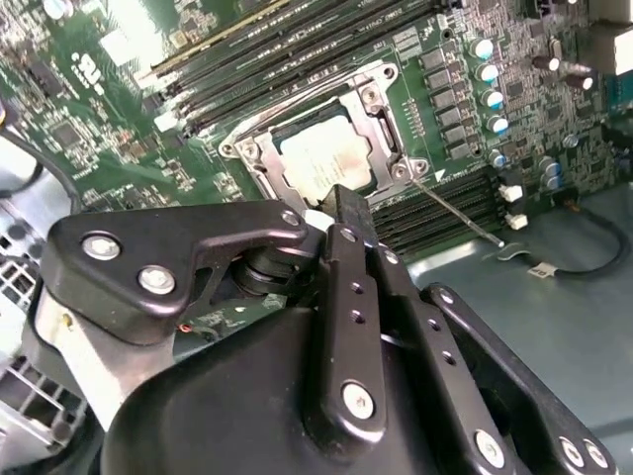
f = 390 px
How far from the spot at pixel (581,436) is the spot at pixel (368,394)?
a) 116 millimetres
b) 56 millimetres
b
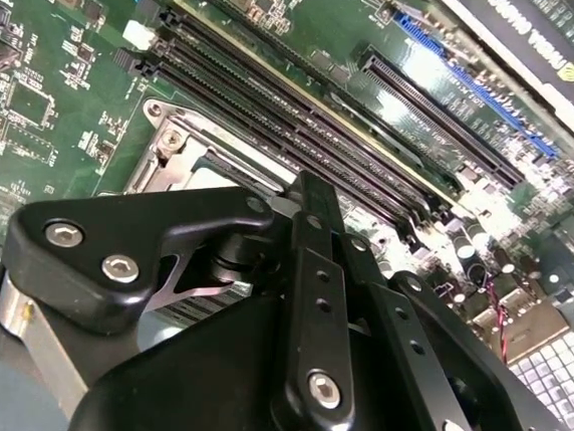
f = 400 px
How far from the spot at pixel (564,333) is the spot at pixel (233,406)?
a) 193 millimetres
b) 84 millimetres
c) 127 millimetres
a
